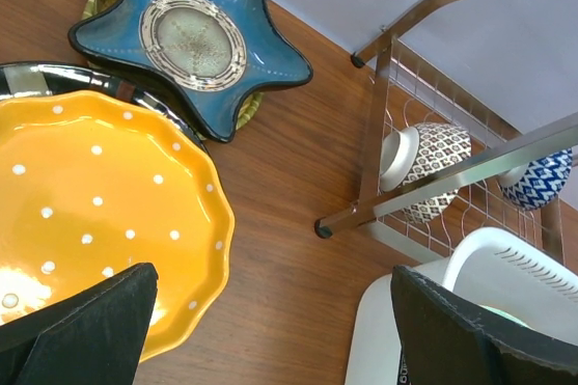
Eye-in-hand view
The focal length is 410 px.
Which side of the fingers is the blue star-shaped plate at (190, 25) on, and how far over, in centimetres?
9.0 centimetres to the left
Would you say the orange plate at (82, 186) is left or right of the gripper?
Left
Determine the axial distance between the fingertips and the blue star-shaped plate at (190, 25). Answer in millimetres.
~307 millimetres
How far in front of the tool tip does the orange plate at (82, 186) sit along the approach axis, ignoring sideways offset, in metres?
~0.118 metres
